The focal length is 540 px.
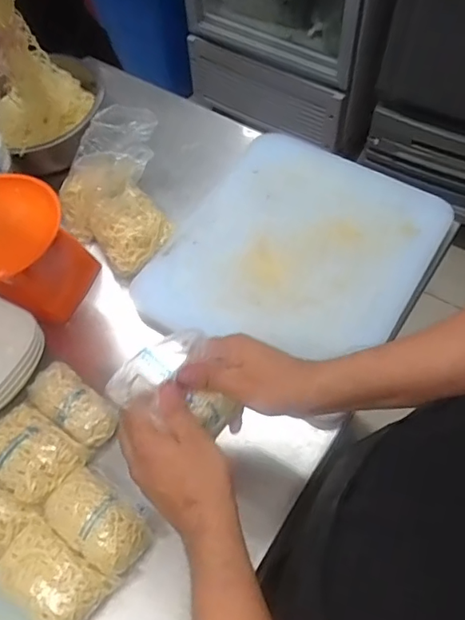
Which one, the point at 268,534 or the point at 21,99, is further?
the point at 21,99

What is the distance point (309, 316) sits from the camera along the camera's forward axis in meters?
0.717

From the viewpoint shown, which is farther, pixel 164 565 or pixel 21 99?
pixel 21 99

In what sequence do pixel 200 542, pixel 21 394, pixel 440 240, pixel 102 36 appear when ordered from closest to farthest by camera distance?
pixel 200 542, pixel 21 394, pixel 440 240, pixel 102 36

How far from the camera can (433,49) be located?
0.986m

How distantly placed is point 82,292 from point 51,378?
13.5 cm

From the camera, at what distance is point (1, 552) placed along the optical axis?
591 mm

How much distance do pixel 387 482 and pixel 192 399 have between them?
0.679ft

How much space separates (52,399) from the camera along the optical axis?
671 millimetres

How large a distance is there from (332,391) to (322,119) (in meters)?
1.410

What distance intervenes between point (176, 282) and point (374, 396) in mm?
358

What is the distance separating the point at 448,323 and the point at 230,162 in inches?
20.99

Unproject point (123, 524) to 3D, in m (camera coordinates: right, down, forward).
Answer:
(-0.116, 0.227, 0.589)

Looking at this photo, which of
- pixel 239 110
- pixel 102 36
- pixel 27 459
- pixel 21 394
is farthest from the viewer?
pixel 239 110

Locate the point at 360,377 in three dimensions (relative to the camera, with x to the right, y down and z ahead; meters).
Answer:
(0.114, 0.059, 0.476)

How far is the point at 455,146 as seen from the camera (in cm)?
145.7

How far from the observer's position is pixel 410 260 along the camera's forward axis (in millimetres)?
740

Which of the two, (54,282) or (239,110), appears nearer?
(54,282)

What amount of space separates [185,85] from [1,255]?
149.1 centimetres

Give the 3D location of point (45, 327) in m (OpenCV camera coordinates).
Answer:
(-0.259, 0.024, 0.758)

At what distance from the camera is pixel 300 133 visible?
180.3 centimetres

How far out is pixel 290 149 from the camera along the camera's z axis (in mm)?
838

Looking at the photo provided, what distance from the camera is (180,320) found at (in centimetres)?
73.9
